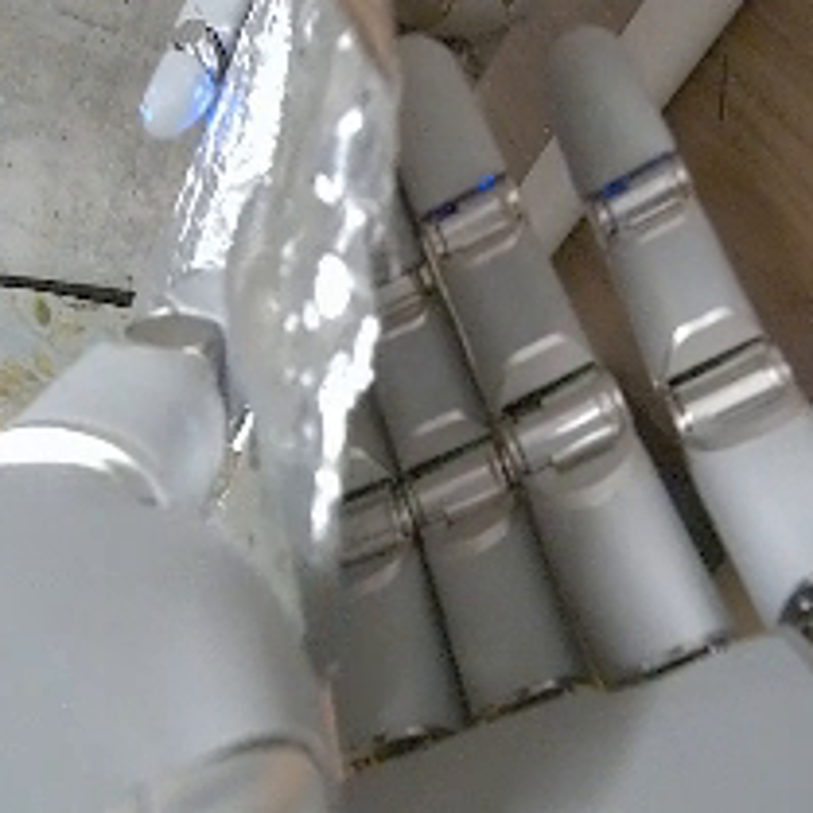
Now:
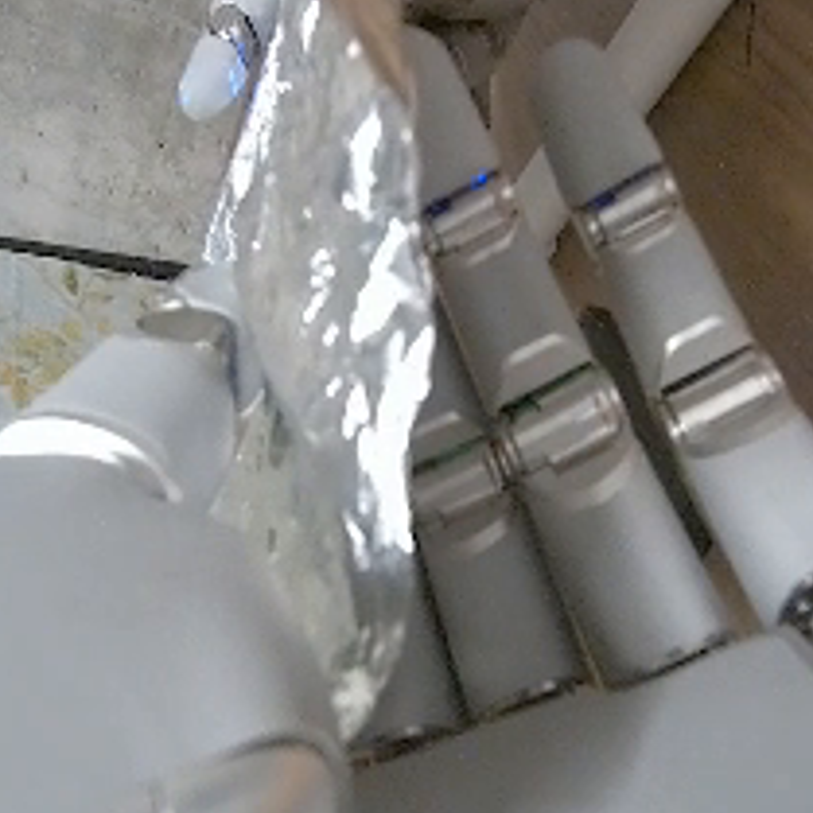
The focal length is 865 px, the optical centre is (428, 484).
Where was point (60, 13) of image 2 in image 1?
[27, 44]
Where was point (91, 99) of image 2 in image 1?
[60, 129]
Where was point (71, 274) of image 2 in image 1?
[42, 305]
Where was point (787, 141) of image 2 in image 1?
[762, 196]
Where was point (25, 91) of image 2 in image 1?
out of view
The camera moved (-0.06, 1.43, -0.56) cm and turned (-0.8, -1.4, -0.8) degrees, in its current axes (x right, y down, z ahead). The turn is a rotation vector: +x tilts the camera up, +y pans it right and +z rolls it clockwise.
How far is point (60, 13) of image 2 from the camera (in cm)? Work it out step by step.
Match in image 1: (27, 44)
Lens distortion: small, but non-square pixels can throw off triangulation
Estimated depth: about 79.6 cm
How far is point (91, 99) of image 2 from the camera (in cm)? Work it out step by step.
Match in image 1: (60, 129)
Lens distortion: small, but non-square pixels can throw off triangulation
Estimated depth: about 84.6 cm
